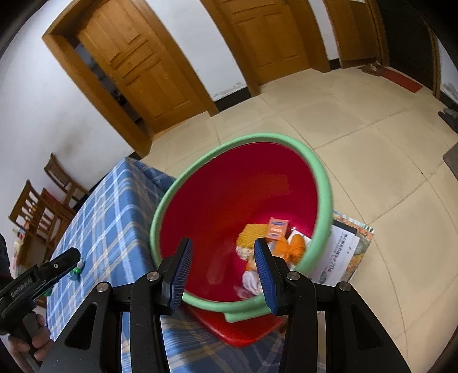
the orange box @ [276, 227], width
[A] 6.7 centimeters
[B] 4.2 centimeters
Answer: B
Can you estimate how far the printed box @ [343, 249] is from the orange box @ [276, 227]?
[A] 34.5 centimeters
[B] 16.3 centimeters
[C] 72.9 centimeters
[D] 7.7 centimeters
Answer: B
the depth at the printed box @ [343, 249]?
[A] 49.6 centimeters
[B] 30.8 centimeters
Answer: B
